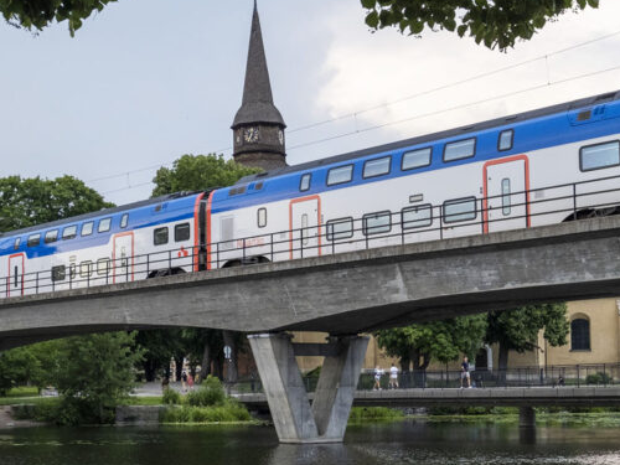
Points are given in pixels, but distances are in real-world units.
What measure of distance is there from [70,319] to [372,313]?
14.9 m

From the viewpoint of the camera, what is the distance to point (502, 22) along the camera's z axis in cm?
923

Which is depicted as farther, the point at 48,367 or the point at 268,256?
the point at 48,367

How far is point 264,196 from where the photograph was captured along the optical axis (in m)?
32.2

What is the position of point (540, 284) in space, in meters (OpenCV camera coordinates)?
(5.64, 1.32, 24.64)

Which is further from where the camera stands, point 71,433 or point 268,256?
point 71,433

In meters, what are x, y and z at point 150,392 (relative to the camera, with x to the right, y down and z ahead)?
(-11.09, 11.16, 65.90)

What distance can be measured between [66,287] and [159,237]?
21.7ft

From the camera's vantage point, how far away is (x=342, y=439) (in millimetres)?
35415

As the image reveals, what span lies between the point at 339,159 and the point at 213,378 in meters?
26.2

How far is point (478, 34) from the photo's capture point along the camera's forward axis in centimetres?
938

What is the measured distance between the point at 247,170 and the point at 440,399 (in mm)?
34464

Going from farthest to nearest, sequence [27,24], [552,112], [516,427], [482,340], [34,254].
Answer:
[482,340], [516,427], [34,254], [552,112], [27,24]

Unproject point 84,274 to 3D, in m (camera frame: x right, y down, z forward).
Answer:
(-9.32, 1.73, 39.13)

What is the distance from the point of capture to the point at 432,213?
27.6 metres

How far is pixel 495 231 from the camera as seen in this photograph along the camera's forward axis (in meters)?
26.2

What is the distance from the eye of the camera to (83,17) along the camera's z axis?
8.23 metres

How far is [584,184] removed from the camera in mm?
24500

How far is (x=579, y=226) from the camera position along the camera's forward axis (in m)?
23.5

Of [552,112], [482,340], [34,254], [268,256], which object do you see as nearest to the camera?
[552,112]

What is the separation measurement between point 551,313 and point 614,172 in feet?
148

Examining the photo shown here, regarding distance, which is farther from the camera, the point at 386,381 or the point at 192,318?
the point at 386,381

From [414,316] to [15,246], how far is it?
2078 cm
